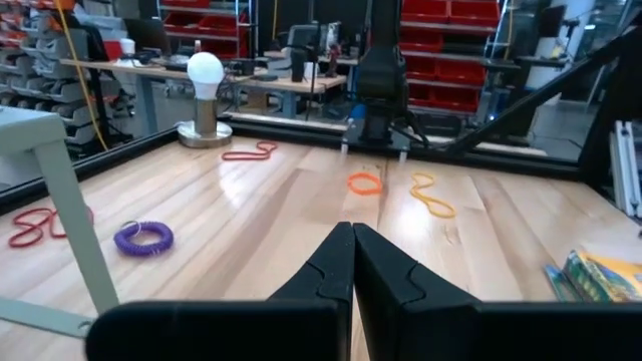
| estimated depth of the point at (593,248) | 14 inches |
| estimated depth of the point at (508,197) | 19 inches |
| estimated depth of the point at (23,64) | 91 inches |
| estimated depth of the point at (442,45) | 139 inches |
